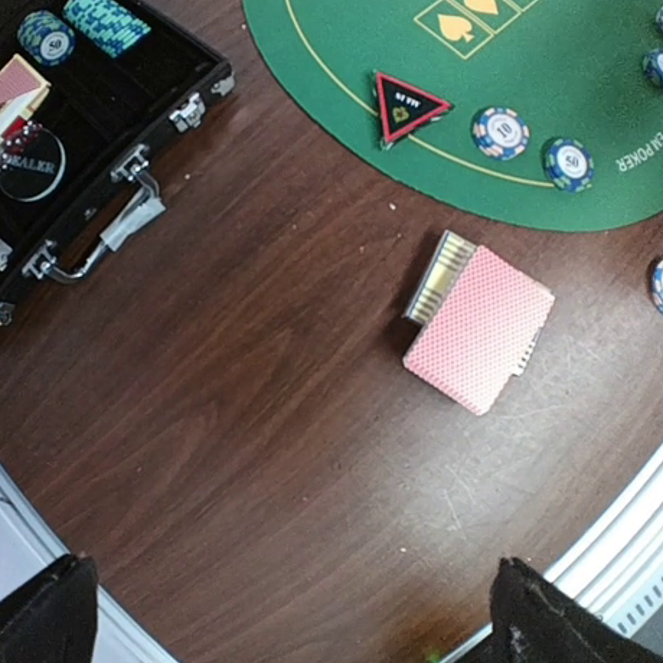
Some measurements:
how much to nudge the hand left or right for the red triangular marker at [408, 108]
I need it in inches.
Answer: 3.4 right
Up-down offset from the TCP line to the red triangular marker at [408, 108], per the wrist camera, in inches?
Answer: 4.3 up
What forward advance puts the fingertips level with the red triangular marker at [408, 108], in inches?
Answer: 11.8
